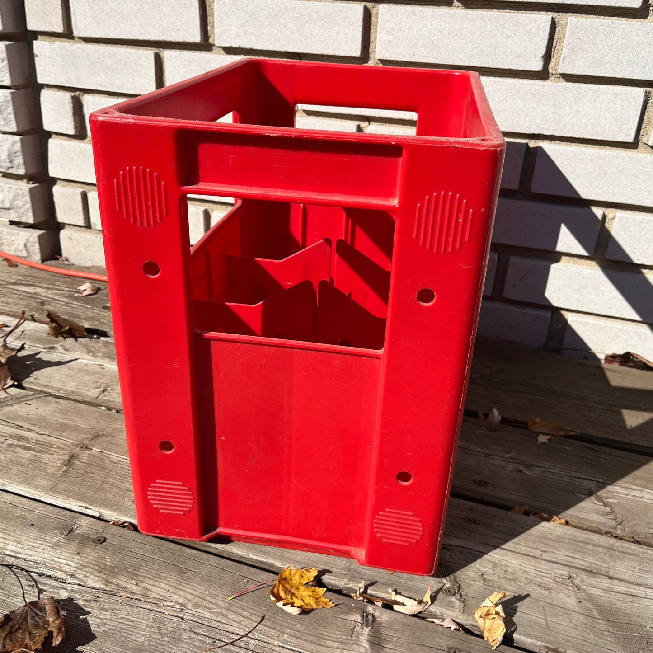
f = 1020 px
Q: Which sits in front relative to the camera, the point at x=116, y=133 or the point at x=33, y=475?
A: Should be the point at x=116, y=133.
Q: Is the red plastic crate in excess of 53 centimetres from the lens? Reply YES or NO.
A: YES
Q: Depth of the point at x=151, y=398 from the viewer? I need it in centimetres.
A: I'd say 76.3 centimetres.
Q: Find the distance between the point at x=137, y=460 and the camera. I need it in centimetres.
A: I'd say 78.8 centimetres.
